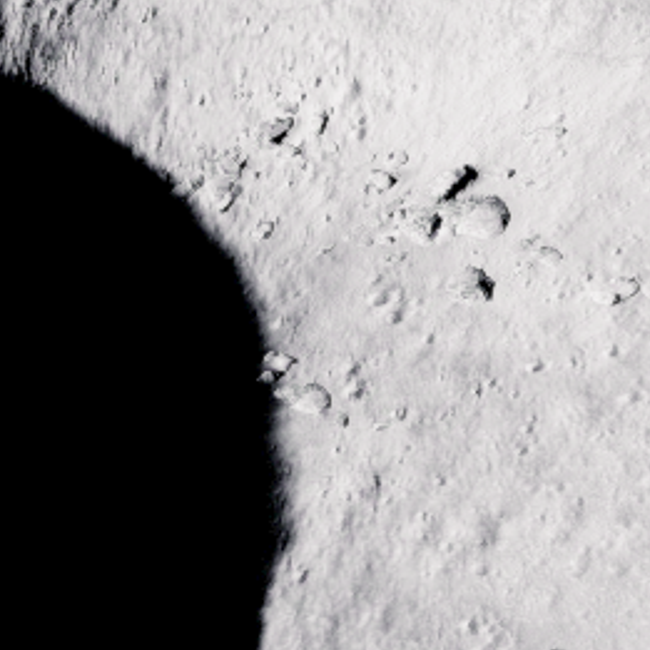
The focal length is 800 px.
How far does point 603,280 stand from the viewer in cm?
2155

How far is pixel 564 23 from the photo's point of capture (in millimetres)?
30520

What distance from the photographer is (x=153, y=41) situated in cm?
3882

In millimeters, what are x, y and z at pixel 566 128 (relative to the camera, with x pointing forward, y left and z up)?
(26829, -7249, 6279)

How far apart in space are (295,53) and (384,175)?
32.0ft

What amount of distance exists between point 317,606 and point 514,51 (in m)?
22.5

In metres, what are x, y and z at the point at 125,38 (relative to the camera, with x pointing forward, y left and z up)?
(39.34, 10.33, 14.94)

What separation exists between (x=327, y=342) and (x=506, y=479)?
26.0ft

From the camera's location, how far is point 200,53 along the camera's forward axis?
123 ft

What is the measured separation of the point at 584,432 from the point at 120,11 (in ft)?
111

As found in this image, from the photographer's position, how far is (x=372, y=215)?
28.3 meters

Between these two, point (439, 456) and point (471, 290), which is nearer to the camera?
point (439, 456)

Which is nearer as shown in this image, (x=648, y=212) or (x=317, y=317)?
(x=648, y=212)

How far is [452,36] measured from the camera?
32.5 metres

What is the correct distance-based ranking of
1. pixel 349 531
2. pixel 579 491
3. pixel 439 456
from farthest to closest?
pixel 439 456
pixel 349 531
pixel 579 491

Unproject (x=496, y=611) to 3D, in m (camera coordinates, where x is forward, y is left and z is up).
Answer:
(14.38, -2.64, -4.66)

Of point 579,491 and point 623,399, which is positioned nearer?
point 579,491

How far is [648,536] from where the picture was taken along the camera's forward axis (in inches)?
579

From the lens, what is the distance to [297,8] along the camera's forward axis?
36776 millimetres

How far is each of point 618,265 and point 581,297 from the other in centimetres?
131

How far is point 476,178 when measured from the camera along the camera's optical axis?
27.2 metres

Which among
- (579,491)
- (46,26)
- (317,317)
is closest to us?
(579,491)

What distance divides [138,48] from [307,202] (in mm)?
15501
